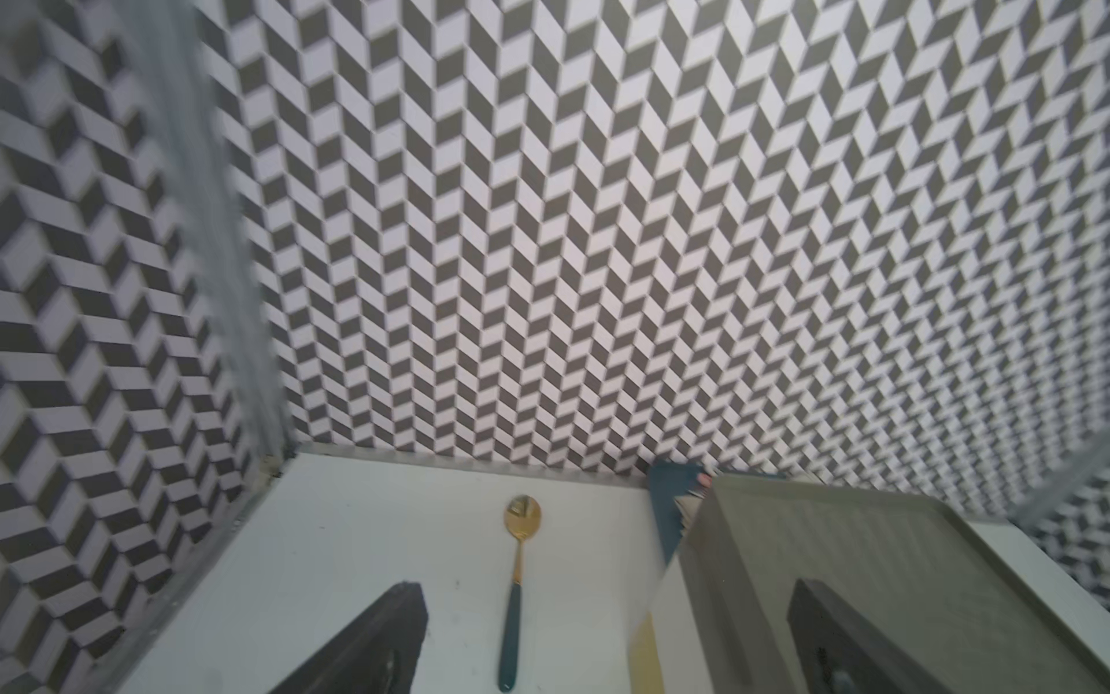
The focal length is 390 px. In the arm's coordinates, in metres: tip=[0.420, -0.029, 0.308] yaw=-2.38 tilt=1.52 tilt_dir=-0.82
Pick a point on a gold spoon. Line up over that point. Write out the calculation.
Gold spoon: at (522, 514)
Where the gripper would land: below the picture
Error right in the picture ≈ -0.017 m
Error up in the picture ≈ 0.257 m
Picture right, in the arm's axes = (cos(yaw), sin(yaw)) = (cos(-2.38), sin(-2.38)) = (-0.724, -0.690)
Picture up, in the arm's axes = (-sin(yaw), cos(yaw)) = (0.690, -0.724)
Move = error right * picture right + error up * picture up = -0.017 * (-0.724, -0.690) + 0.257 * (0.690, -0.724) = (0.190, -0.174) m
Target = tip + move = (0.420, -0.029) + (0.190, -0.174) = (0.610, -0.203) m
Length of the move = sqrt(0.190^2 + (-0.174)^2) = 0.258 m
Lined up before the move (within 0.02 m)? 0.258 >= 0.02, so no
